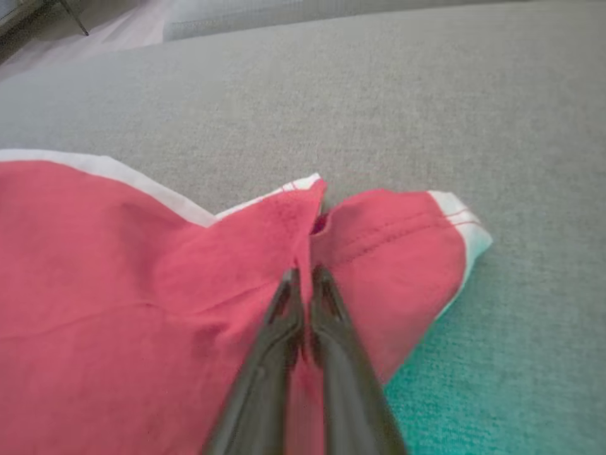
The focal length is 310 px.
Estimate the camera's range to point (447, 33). 9.1 in
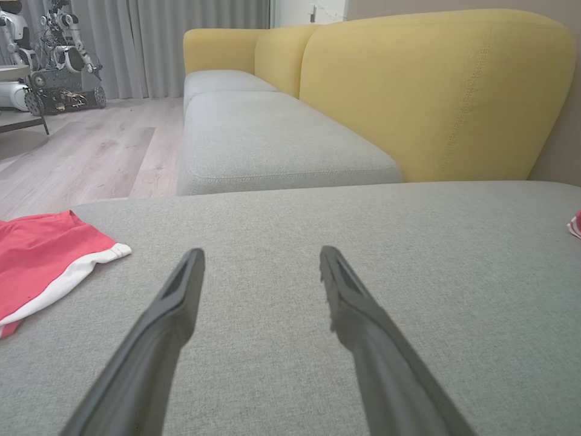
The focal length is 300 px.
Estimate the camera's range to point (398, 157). 33.9 in
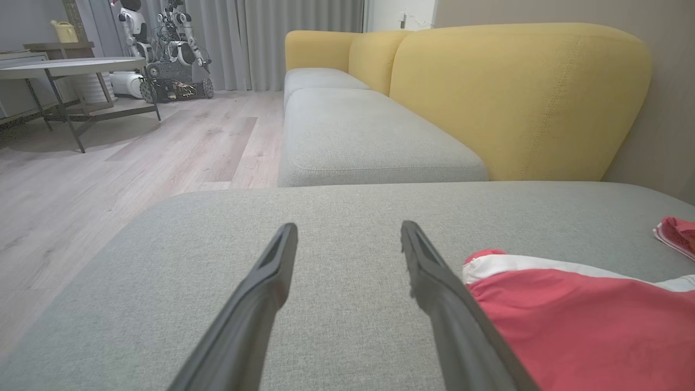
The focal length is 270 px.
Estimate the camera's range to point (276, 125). 82.6 in
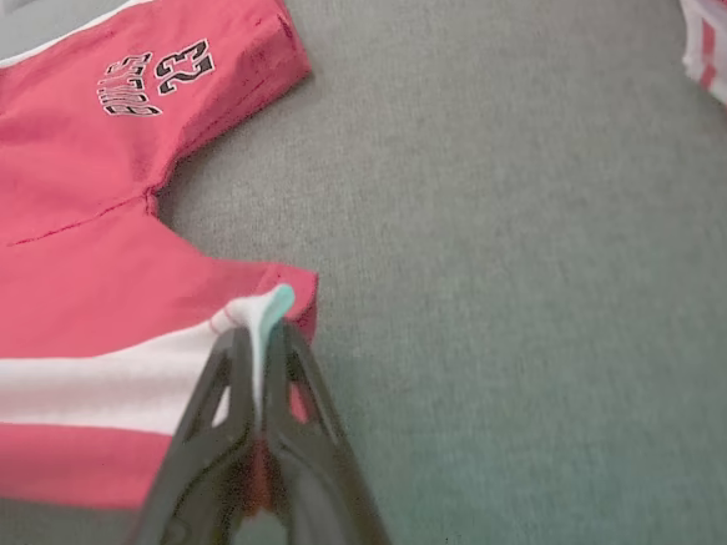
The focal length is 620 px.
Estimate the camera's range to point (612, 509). 6.8 in
